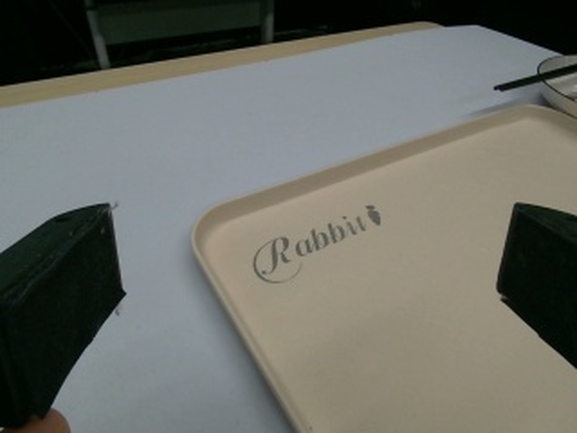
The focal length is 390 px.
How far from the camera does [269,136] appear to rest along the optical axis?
34.4 cm

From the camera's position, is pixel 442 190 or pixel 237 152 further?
pixel 237 152

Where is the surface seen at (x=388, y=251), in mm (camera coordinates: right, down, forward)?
(63, 22, 248)

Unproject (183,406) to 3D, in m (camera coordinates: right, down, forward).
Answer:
(-0.047, 0.084, 0.172)

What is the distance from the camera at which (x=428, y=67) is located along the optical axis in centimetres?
48.9

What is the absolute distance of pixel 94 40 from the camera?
1470 mm

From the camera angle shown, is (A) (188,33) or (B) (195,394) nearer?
(B) (195,394)

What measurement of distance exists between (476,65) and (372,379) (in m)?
0.46

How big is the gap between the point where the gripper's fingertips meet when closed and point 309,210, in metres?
0.16

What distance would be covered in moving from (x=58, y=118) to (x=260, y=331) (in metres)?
0.28

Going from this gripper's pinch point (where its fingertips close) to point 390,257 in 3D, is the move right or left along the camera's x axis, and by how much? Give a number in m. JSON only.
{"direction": "right", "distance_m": 0.056}

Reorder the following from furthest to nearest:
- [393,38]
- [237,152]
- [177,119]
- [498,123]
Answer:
[393,38] → [498,123] → [177,119] → [237,152]

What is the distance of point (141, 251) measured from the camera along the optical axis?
0.779ft

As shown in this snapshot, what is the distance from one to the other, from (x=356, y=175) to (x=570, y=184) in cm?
17.4

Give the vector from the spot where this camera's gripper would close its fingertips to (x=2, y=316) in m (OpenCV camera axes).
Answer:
(-0.050, 0.013, -0.055)

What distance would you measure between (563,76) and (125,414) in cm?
49.6

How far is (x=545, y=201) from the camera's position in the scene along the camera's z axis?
0.30m

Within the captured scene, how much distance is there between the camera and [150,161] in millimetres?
306

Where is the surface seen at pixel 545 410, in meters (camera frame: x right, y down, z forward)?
(0.119, 0.090, 0.181)

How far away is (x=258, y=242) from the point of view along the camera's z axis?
24.7 centimetres

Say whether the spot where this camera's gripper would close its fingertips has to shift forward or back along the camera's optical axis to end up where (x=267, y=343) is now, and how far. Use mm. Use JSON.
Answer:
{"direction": "forward", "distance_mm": 85}

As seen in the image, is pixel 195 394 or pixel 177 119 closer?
pixel 195 394

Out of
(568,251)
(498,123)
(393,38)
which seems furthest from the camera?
(393,38)

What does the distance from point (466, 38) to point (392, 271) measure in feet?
1.63

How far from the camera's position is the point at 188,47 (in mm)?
1724

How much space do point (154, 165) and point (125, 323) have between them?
0.14 m

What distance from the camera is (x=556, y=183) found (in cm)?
31.5
